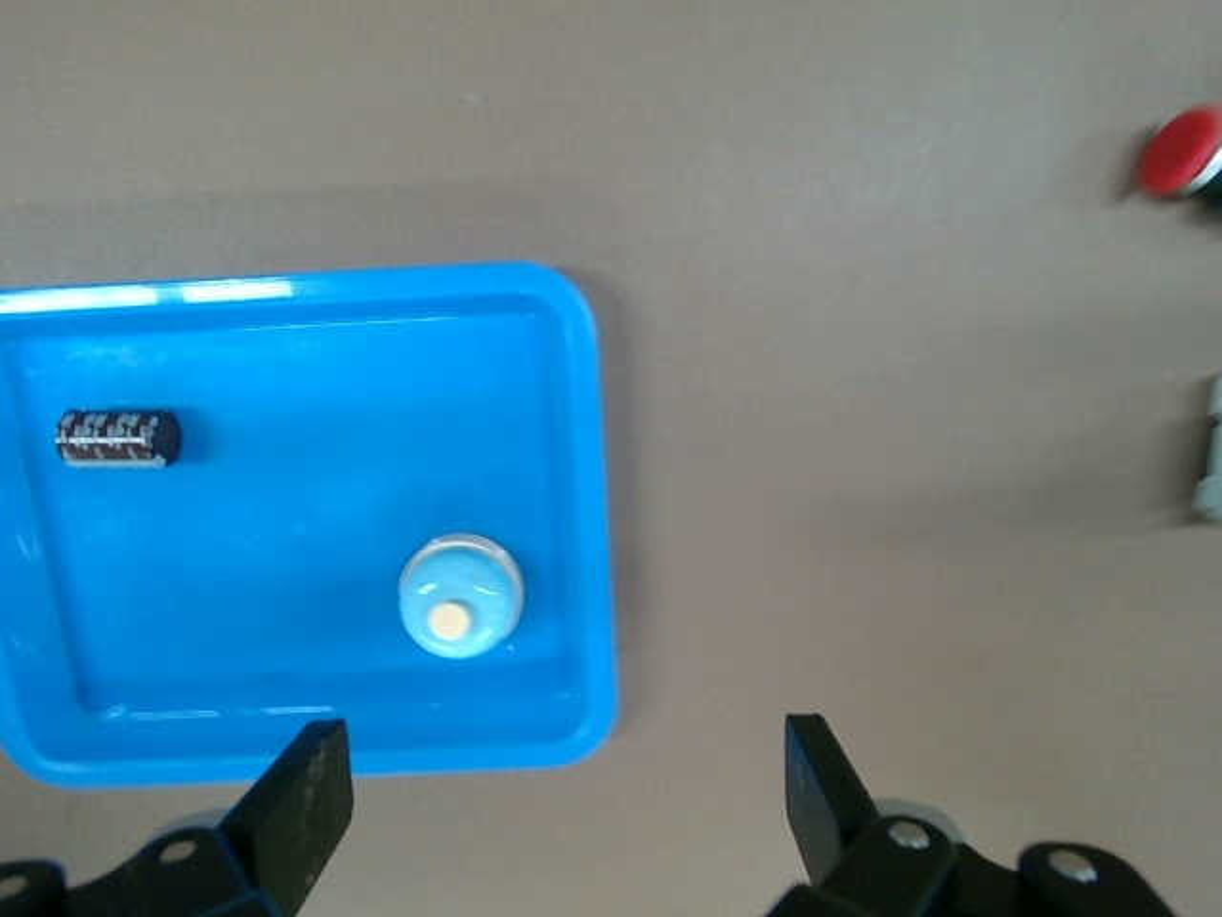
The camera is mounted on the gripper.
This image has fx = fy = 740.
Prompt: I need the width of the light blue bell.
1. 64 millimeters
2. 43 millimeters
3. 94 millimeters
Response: 1

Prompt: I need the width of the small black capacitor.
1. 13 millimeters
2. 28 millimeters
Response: 2

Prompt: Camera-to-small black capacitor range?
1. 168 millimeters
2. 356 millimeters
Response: 2

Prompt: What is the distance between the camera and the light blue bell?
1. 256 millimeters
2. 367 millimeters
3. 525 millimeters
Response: 2

